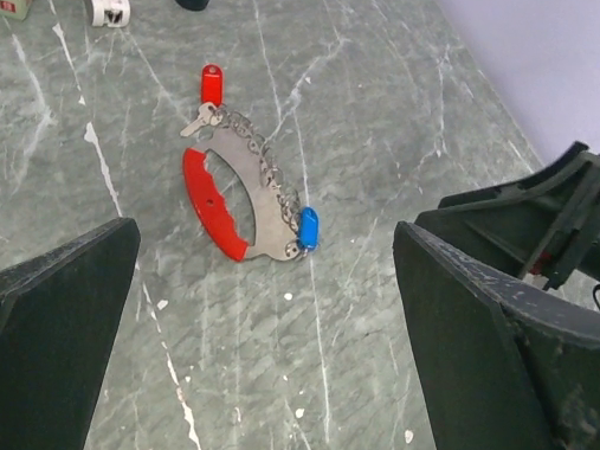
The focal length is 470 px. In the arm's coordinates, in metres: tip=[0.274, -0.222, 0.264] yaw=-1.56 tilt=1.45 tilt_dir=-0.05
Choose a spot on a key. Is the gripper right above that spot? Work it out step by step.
Key: pixel (206, 113)
Where the gripper would land: (146, 366)
Offset right in the picture ~ 0.019 m
Offset up in the picture ~ 0.243 m
Picture right, in the arm's axes = (cos(yaw), sin(yaw)) = (cos(-1.56), sin(-1.56)) = (0.011, -1.000)
Picture up, in the arm's axes = (-sin(yaw), cos(yaw)) = (1.000, 0.011)
Move = offset right * picture right + offset up * picture up = 0.019 * (0.011, -1.000) + 0.243 * (1.000, 0.011) = (0.243, -0.016) m
Target = tip + move = (0.274, -0.222) + (0.243, -0.016) = (0.517, -0.238) m
Length of the move = sqrt(0.243**2 + (-0.016)**2) = 0.244 m
Lined up (within 0.02 m)? 0.244 >= 0.02, so no
